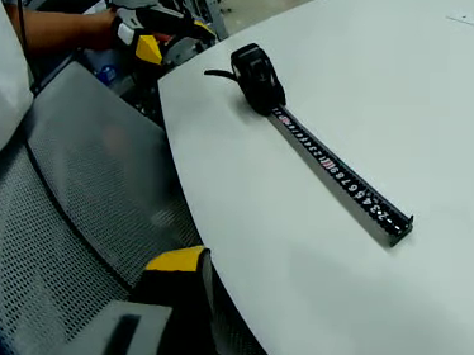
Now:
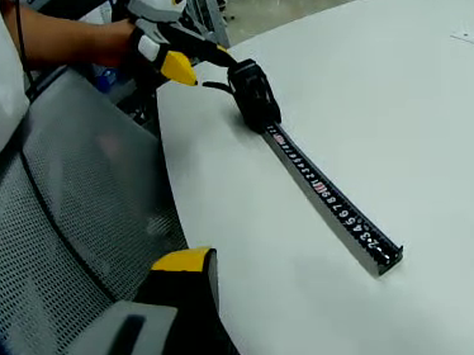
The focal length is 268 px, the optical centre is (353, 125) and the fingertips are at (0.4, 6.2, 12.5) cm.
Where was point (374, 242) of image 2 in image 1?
[384, 214]
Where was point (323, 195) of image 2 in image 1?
[332, 171]
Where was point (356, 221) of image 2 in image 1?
[366, 194]
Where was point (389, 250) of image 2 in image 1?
[399, 221]
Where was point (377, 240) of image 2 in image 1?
[386, 212]
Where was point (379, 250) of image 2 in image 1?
[389, 221]
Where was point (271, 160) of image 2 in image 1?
[278, 141]
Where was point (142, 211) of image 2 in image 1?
[150, 198]
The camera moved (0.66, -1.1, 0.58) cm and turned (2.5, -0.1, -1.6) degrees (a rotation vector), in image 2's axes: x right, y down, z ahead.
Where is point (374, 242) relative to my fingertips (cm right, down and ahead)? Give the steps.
Same point in image 1: (384, 214)
Lens distortion: too large to triangulate
Estimated depth ≈ 19.7 cm
Right of the camera ≈ 1.7 cm
Down from the camera ≈ 9.2 cm
From the fingertips = (right, down, depth) − fingertips = (1.7, 9.2, 19.7) − (0.4, 6.2, 12.5) = (1.3, 3.0, 7.2) cm
Between the fingers? no
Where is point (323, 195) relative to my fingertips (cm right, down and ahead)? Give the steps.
Same point in image 1: (332, 171)
Lens distortion: too large to triangulate
Estimated depth ≈ 24.3 cm
Right of the camera ≈ -2.8 cm
Down from the camera ≈ 6.5 cm
From the fingertips = (right, down, depth) − fingertips = (-2.8, 6.5, 24.3) − (0.4, 6.2, 12.5) = (-3.2, 0.3, 11.8) cm
Between the fingers? no
